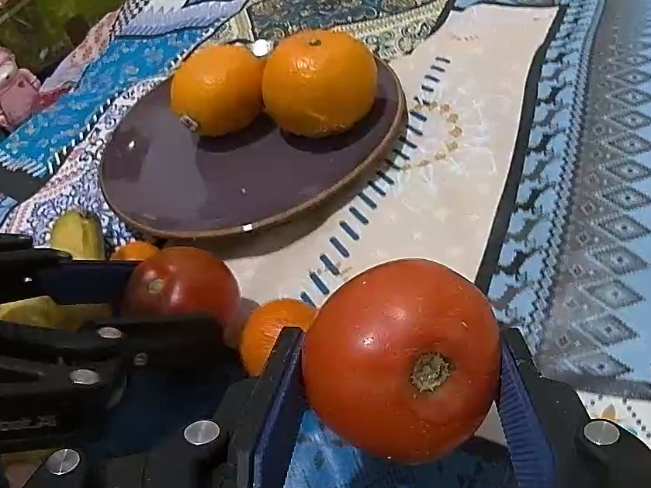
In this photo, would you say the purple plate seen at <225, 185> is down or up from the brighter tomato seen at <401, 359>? Up
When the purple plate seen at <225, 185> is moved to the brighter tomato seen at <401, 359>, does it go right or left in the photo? Right
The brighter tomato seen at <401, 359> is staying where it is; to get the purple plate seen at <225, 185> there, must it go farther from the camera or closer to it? Closer
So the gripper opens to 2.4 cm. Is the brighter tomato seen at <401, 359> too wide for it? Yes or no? Yes
